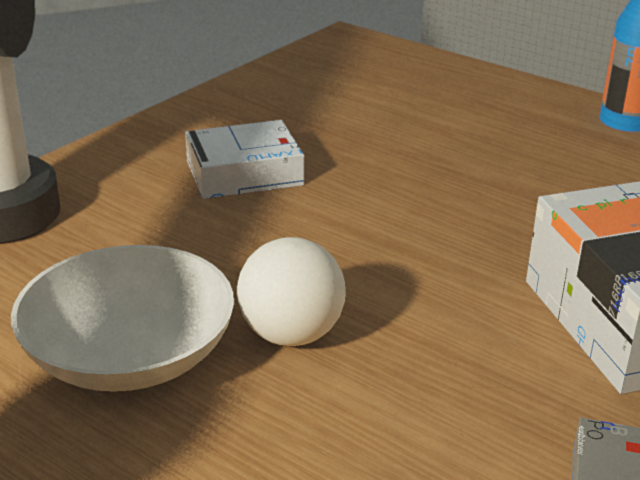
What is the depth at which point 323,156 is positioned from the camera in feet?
2.77

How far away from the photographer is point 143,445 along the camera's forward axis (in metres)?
0.55

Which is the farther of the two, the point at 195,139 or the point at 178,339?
the point at 195,139

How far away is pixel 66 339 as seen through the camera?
0.62 m

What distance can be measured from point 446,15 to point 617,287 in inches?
29.83

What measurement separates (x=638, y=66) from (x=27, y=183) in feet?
1.69

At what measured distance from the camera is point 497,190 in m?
0.80

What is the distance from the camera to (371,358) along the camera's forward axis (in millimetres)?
617

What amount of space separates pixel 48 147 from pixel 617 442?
2.25m

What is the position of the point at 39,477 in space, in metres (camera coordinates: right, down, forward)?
(-0.148, 0.125, 0.529)

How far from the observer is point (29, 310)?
607mm

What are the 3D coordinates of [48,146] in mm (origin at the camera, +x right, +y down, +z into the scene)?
(-699, -241, 2579)

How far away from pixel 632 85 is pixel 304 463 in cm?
50.1

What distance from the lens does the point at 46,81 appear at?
2930 mm

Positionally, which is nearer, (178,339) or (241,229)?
(178,339)

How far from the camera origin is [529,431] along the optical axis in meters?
0.56

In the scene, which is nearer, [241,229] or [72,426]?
[72,426]

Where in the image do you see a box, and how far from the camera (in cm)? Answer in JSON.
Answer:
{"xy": [244, 159], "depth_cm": 77.6}
